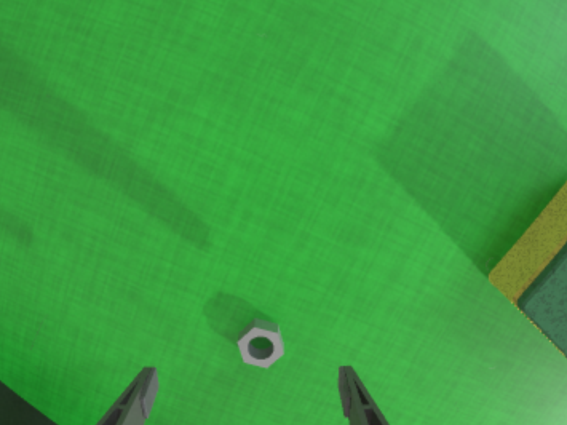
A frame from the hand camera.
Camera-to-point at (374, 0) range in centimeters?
15.9 centimeters.
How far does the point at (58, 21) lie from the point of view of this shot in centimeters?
15.8 centimeters.
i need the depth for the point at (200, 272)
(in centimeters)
18.0 centimeters.
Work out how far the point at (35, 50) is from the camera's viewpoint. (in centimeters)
16.0 centimeters.
